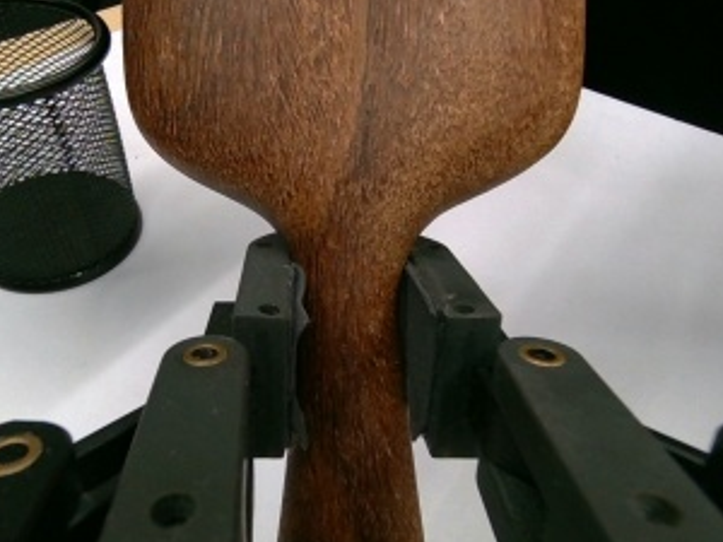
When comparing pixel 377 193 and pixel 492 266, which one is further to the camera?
pixel 492 266

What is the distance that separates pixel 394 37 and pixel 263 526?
16.0cm

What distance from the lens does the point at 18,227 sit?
0.657 feet

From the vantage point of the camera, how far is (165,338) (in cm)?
21.9

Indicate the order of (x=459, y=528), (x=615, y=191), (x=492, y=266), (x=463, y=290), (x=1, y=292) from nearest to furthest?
(x=463, y=290), (x=459, y=528), (x=1, y=292), (x=492, y=266), (x=615, y=191)

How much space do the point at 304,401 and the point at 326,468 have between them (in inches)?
0.45

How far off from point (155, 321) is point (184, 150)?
15.2cm

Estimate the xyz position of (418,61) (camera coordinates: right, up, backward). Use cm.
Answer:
(0.9, 3.5, -9.0)

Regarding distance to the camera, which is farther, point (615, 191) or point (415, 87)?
point (615, 191)

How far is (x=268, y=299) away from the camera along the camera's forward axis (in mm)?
81

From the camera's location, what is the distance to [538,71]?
3.60 inches

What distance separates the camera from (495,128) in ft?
0.301

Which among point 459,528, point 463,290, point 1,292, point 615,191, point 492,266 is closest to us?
point 463,290

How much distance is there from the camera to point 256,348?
7.7cm

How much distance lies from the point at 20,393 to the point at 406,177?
0.185 m

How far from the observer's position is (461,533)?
0.185m

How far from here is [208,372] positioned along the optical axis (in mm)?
68

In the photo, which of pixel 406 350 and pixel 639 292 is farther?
pixel 639 292

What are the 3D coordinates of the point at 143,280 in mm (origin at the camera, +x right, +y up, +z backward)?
(-104, -5, -239)

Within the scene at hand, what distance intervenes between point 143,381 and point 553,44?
18.4cm

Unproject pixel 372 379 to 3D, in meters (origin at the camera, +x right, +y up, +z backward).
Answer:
(0.002, -0.018, -0.089)

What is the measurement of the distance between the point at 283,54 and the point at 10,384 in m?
0.184

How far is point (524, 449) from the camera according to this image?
66 millimetres
